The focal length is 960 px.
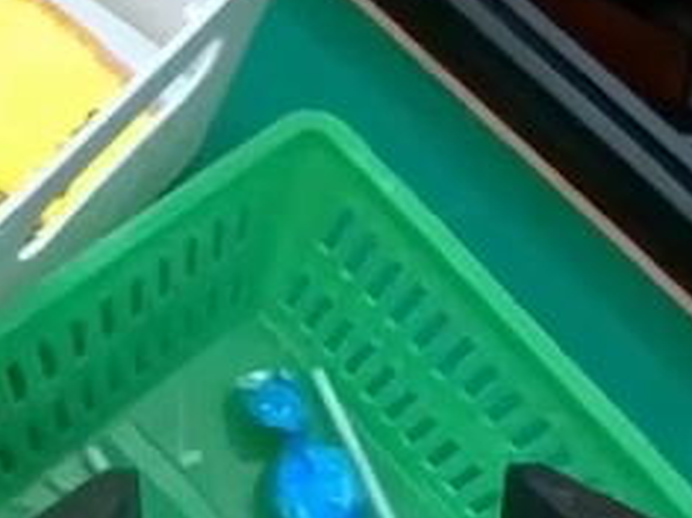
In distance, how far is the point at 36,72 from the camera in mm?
207

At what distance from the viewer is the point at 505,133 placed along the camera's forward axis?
0.278 meters

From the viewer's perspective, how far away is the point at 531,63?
27.1 cm

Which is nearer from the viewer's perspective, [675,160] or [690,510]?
[690,510]

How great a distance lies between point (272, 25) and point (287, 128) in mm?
97

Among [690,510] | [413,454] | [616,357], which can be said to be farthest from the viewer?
[616,357]

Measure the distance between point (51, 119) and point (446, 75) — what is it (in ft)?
0.396

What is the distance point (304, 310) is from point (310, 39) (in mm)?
91

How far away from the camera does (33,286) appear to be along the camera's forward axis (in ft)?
0.519

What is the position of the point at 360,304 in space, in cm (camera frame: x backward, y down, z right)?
(-20.6, 1.0, 0.3)

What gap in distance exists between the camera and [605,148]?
10.48 inches

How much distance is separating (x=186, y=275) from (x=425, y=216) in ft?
0.156

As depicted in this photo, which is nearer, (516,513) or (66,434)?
(516,513)

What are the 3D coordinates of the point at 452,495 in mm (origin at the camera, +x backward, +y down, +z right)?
(-211, 52, 23)

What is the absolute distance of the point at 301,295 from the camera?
0.217m

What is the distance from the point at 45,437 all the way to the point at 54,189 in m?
0.064

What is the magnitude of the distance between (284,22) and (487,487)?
5.61 inches

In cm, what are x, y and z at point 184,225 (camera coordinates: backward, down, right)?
(-17.5, -0.6, -3.0)

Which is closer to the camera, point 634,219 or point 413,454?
point 413,454

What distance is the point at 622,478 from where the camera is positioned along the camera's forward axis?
0.585ft

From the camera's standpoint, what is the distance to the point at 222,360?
21.8cm

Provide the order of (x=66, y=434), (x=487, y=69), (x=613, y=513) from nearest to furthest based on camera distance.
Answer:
(x=613, y=513), (x=66, y=434), (x=487, y=69)

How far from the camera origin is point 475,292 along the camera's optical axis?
0.182 meters
